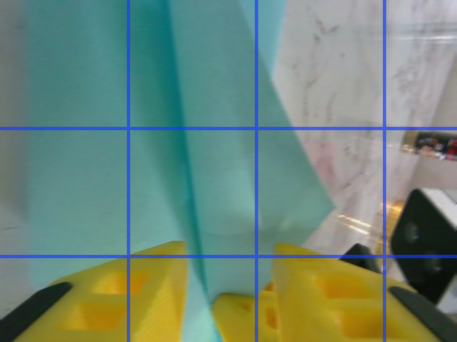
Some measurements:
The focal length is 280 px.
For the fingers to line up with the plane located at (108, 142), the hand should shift 4 centimetres left.
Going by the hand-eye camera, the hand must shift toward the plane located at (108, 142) up.
